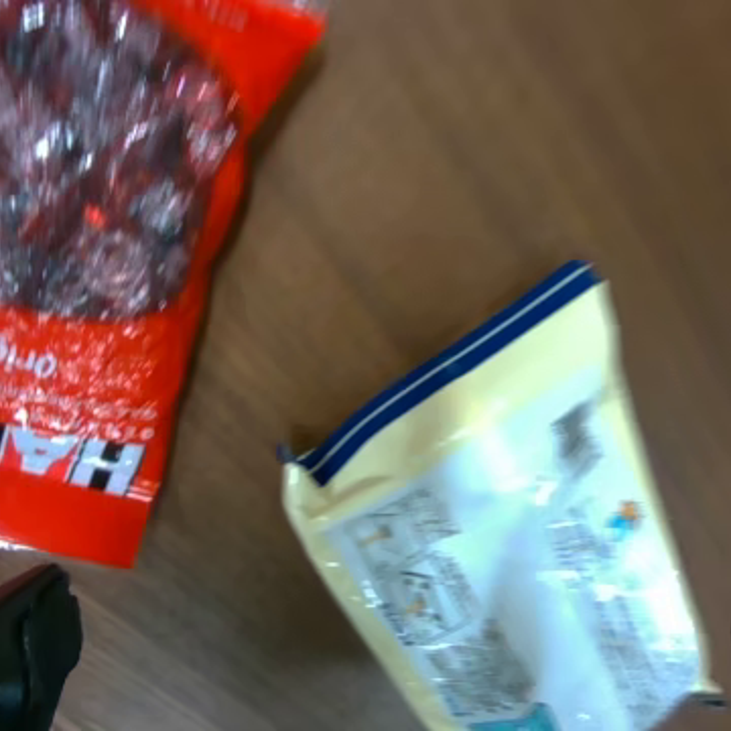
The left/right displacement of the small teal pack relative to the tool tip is 23 millimeters to the right.
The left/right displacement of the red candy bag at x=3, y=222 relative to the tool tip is 93 millimeters to the left.
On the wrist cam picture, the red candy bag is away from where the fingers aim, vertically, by 36 millimeters up.
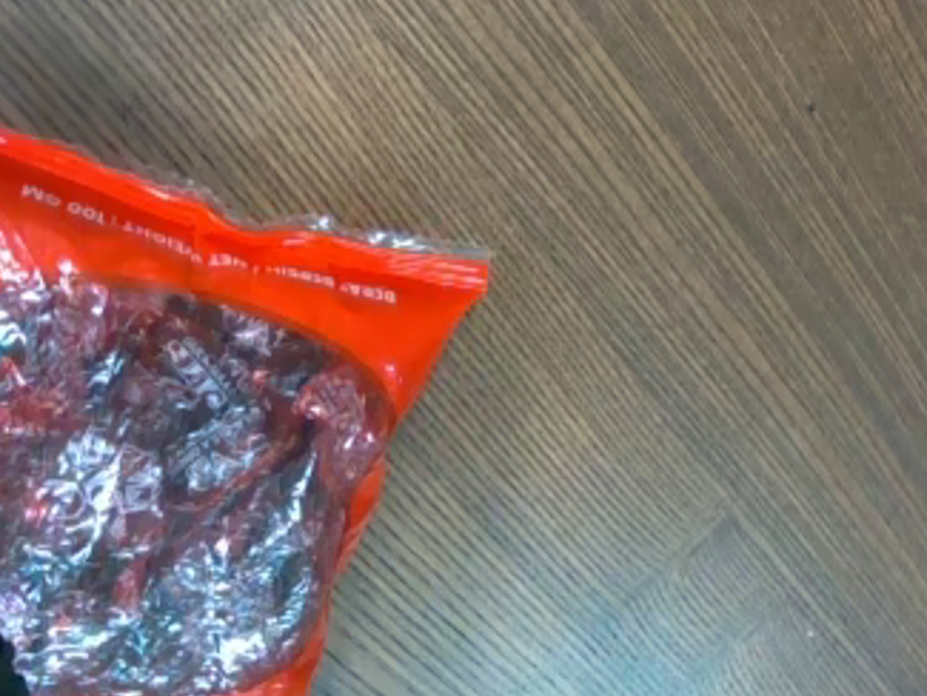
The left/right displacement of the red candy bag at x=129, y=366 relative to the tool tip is 59 millimeters to the left.
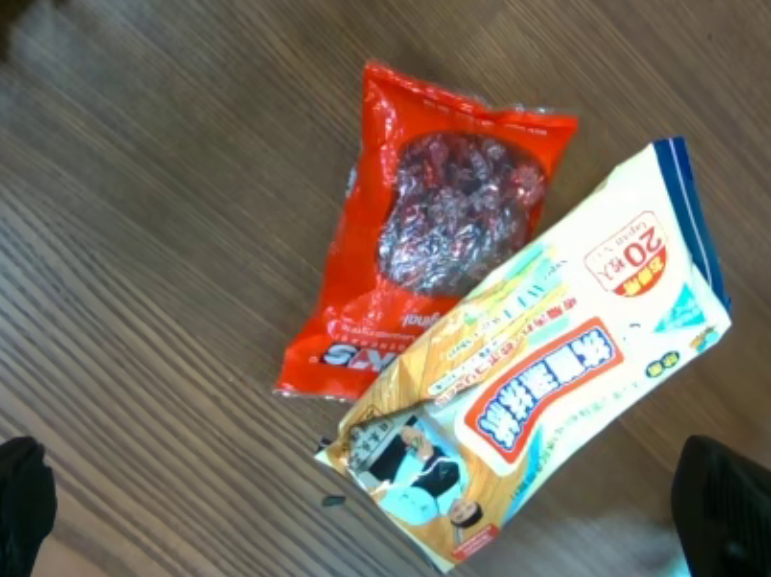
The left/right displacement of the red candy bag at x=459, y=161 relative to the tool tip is 42 millimeters to the right.
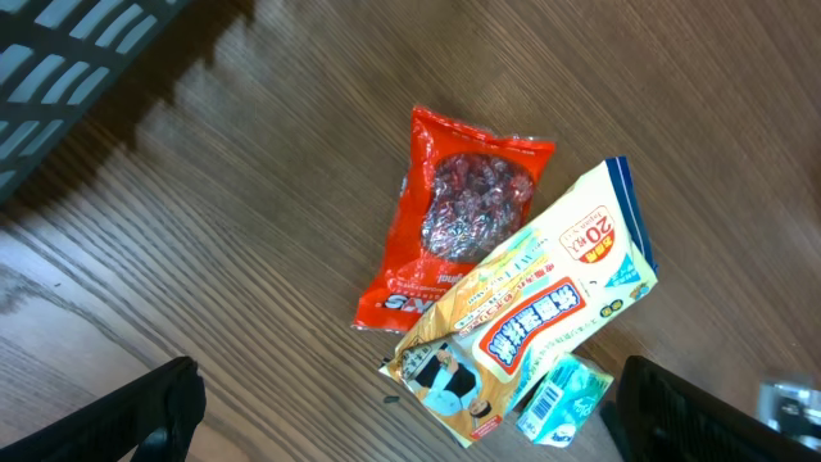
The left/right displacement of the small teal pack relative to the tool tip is 121 millimeters to the right.
